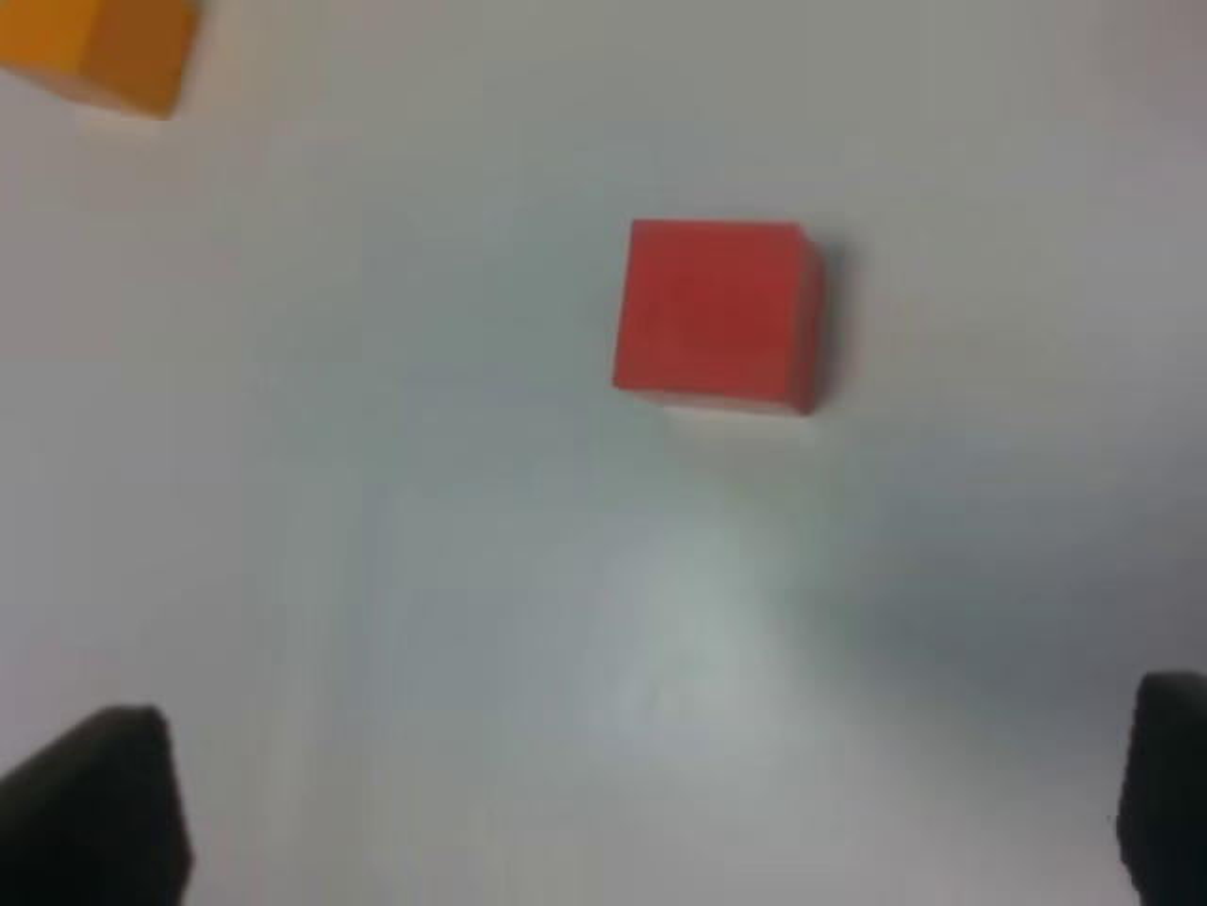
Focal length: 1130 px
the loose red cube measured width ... 0.051 m
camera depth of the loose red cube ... 0.259 m
